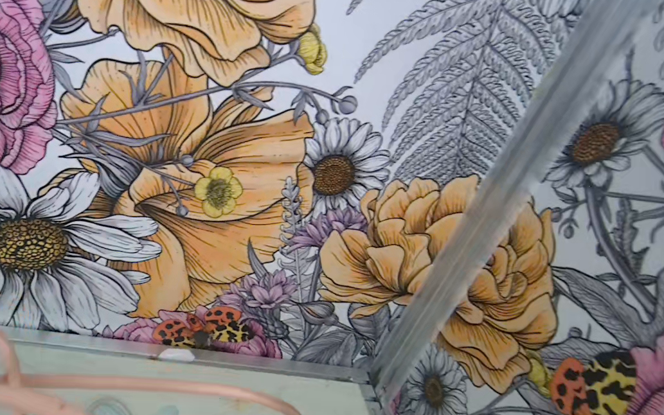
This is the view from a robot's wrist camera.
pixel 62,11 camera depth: 376 mm
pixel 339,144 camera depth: 535 mm
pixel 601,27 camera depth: 529 mm
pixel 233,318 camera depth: 628 mm
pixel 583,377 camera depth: 496 mm
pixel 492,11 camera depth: 509 mm
